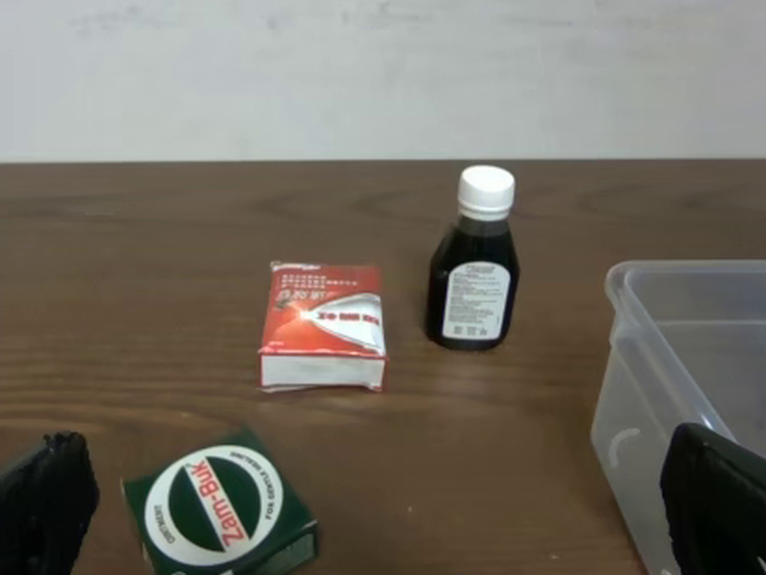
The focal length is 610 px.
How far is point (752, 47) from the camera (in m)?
0.589
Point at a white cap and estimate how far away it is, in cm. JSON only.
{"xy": [485, 180], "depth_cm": 32.7}
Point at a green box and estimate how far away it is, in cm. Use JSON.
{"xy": [225, 522], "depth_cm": 23.9}
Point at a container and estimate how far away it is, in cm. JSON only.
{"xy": [740, 334], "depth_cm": 28.8}
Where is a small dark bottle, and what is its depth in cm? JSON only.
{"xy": [473, 264], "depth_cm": 34.1}
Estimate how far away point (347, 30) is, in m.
0.548
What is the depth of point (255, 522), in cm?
24.0
